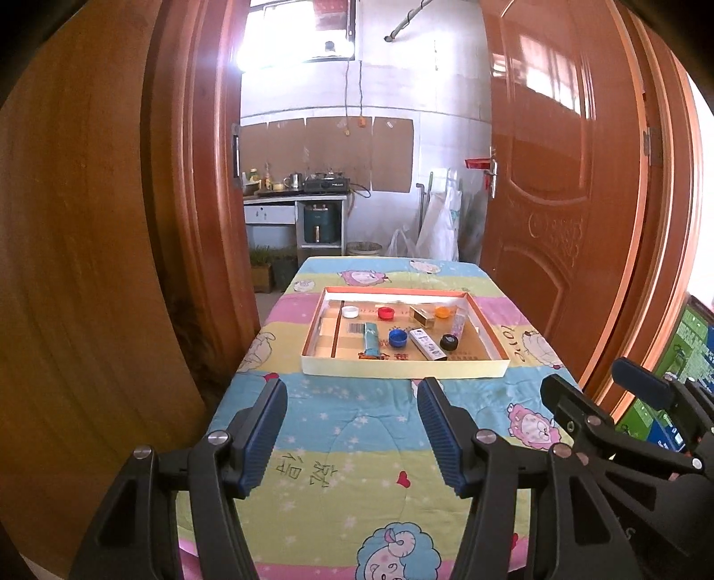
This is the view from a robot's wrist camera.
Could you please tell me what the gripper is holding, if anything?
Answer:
Nothing
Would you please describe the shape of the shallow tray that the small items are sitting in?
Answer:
The tray is rectangular.
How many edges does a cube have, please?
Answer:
12 edges
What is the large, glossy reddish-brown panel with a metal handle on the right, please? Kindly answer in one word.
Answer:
Door
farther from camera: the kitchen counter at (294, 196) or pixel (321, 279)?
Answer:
kitchen counter at (294, 196)
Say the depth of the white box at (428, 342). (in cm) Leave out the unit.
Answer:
41
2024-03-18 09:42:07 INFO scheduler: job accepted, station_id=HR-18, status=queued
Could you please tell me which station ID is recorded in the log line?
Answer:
HR-18
